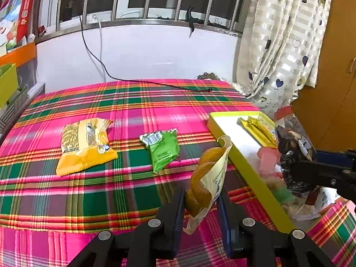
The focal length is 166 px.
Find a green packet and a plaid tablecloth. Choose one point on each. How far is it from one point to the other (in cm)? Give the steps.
Green packet: at (163, 149), depth: about 23.8 cm
Plaid tablecloth: at (93, 197), depth: about 18.7 cm
Offset across the image: about 11.4 cm
Depth offset = 23.8 - 18.7 = 5.1 cm
Total distance = sqrt(offset across the image^2 + depth offset^2) = sqrt(11.4^2 + 5.1^2) = 12.5 cm
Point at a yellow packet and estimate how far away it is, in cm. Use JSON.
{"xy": [85, 146], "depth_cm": 19.8}
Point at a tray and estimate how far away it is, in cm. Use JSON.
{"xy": [243, 167], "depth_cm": 25.7}
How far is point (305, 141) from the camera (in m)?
0.141
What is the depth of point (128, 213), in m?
0.185
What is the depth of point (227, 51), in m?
0.735
